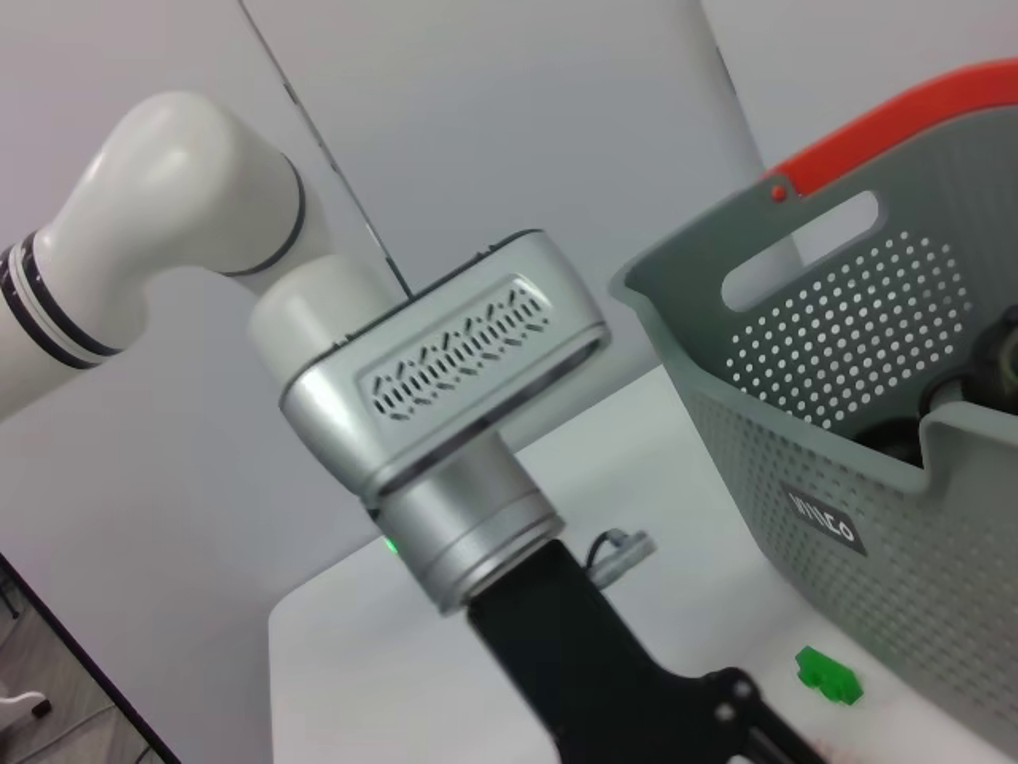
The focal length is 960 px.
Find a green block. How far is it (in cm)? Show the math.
Position in the image: (821, 672)
Opposite edges: (795, 657), (859, 696)
Size in pixels = √((859 - 795)² + (696 - 657)²) = 75 px
Actual size ≈ 3.4 cm
Distance from the camera = focal length · actual size / size in pixels = 960 · 3.4 / 75 = 43.5 cm
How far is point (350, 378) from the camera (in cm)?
33.5
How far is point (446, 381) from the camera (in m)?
0.337
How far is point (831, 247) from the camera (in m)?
0.863
